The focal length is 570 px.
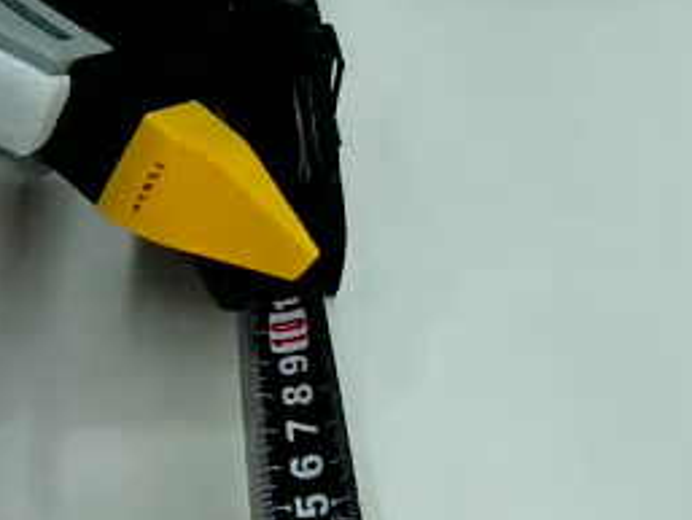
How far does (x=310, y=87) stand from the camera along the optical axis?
147 mm

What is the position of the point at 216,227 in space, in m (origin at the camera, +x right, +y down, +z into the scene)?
(-0.029, -0.008, 0.127)

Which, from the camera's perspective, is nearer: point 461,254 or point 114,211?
point 114,211

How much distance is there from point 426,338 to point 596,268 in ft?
0.214

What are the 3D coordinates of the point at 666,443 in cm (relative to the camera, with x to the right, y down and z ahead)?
(9.3, 4.8, 13.9)

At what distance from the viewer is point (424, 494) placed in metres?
0.134

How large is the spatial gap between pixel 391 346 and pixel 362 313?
14mm

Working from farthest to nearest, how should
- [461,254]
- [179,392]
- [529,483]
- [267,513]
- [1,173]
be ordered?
[1,173] > [461,254] > [179,392] > [529,483] > [267,513]

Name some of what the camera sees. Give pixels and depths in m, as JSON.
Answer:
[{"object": "blade", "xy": [310, 491], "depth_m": 0.113}, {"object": "case", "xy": [257, 47], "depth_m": 0.142}]

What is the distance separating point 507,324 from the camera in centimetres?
16.4

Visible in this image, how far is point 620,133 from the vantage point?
221 mm

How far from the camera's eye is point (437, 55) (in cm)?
25.3

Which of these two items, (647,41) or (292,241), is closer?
(292,241)

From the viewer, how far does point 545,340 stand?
0.528 feet

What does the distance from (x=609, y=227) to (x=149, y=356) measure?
0.160 m

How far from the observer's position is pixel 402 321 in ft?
0.545

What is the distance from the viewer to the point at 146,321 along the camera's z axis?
0.170m

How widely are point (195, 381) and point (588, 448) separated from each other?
4.43 inches
